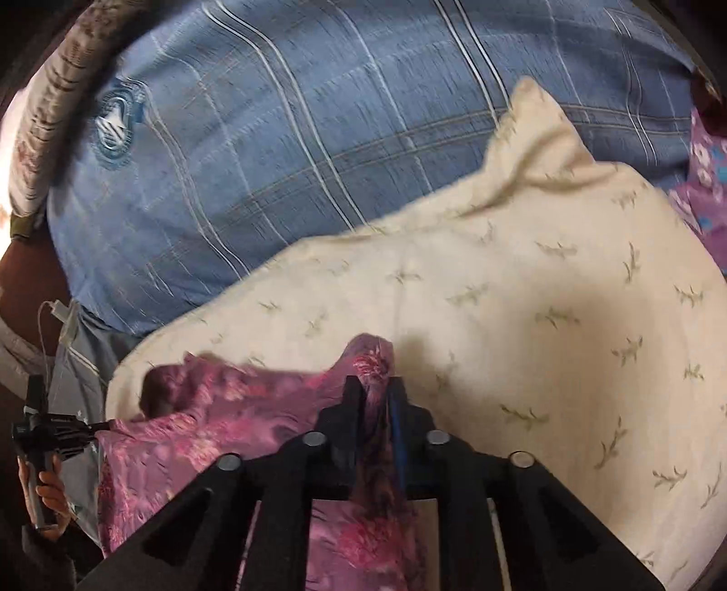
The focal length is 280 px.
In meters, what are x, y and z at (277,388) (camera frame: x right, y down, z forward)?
(-0.060, 0.051, 0.174)

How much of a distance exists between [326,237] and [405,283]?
0.360 ft

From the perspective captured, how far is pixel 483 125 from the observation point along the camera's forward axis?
166 mm

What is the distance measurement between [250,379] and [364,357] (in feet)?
0.351

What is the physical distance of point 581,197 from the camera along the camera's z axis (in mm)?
143

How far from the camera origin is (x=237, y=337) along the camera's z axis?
0.235 m

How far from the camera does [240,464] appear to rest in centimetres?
6.5

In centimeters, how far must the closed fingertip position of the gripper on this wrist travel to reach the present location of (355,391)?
2.6

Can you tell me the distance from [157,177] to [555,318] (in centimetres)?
41.1

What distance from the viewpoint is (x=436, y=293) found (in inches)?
6.85

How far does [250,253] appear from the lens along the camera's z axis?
28.9cm

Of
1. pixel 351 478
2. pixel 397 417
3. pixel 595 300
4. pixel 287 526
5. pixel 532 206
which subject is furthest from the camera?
pixel 532 206

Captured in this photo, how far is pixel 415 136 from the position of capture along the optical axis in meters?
0.188

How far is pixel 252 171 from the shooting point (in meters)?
0.229

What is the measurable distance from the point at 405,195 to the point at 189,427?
0.846ft

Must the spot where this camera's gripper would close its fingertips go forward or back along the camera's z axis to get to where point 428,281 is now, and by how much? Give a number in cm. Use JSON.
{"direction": "forward", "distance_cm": 5.2}

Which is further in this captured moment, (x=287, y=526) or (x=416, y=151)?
(x=416, y=151)

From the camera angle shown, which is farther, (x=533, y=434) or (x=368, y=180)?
(x=368, y=180)

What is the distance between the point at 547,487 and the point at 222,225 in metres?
0.334

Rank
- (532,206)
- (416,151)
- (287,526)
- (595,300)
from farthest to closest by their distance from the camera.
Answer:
(416,151) > (532,206) > (595,300) > (287,526)

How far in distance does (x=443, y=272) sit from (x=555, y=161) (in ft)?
0.399

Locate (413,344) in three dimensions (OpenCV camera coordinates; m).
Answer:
(0.027, 0.019, 0.165)

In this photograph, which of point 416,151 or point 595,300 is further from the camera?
point 416,151

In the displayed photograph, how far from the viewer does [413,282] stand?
0.612ft

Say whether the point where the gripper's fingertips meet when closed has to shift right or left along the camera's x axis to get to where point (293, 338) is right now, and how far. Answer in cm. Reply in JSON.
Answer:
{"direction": "left", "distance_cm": 5.8}

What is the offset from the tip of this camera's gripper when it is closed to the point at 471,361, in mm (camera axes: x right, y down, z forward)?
(55, -10, 13)

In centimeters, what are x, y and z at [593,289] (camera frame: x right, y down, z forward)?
(12.9, -1.3, 12.2)
